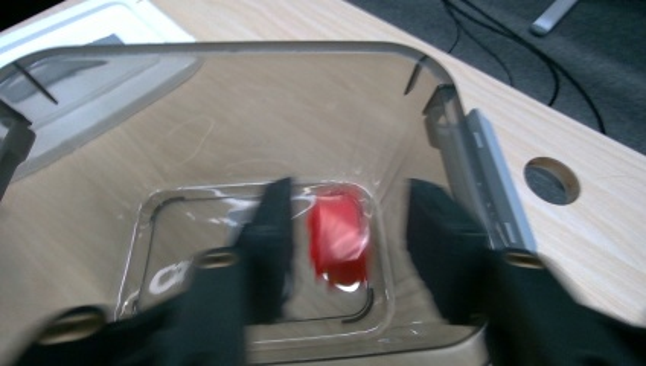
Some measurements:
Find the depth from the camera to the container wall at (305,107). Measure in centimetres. It's about 21.7 cm away.
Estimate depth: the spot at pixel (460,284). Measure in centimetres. 7.5 cm or so.
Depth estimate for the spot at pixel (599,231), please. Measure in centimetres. That's 27.6 cm.
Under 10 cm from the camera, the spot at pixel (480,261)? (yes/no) yes
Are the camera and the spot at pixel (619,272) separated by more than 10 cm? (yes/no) yes
